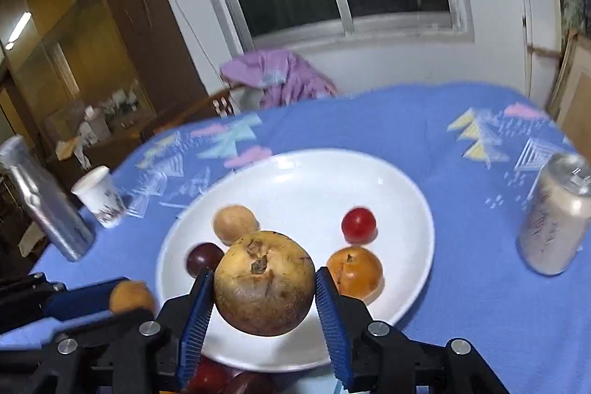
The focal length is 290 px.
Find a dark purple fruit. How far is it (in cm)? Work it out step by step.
Location: (205, 255)
Edges: (189, 273), (217, 245)
Span in the image = √((217 - 189)² + (273 - 245)²) = 40 px
Actual span ≈ 3.7 cm
Depth = focal length × actual span / span in the image = 290 × 3.7 / 40 = 26.8 cm
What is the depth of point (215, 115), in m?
1.218
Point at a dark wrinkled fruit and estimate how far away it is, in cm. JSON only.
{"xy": [249, 389], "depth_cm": 15.1}
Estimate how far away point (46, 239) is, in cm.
135.7
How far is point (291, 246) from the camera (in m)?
0.122
